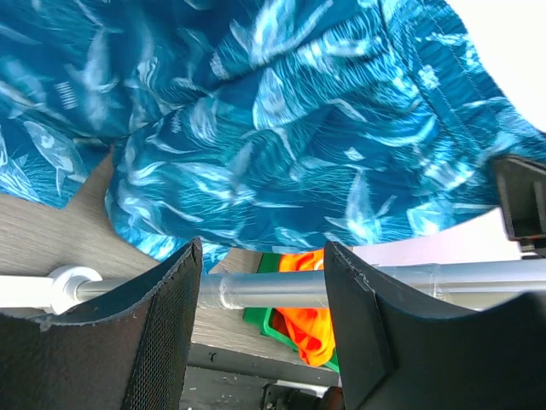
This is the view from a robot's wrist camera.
Estimate how much forward motion is left before the fingertips come level with the blue-teal shorts seen at <281, 128>.
=> about 0.116 m
Fingertips to the pole seen at <256, 289>, what's the distance?
=> about 0.071 m
